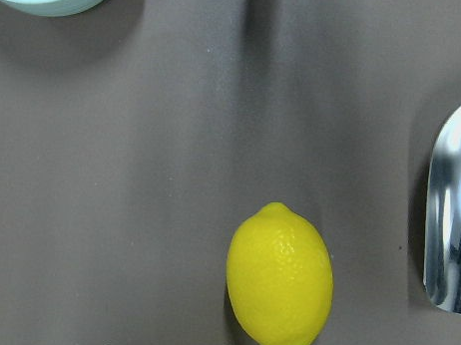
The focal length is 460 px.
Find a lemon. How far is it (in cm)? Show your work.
Location: (277, 263)
Endpoints: (242, 327), (316, 231)
Size in pixels = √((316 − 242)² + (327 − 231)²) = 121 px
Physical size ≈ 7.2 cm
Depth = focal length × physical size ÷ size in pixels = 460 × 7.2 ÷ 121 = 27.4 cm
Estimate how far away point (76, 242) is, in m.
0.338
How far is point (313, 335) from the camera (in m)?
0.271
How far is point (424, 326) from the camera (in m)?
0.309
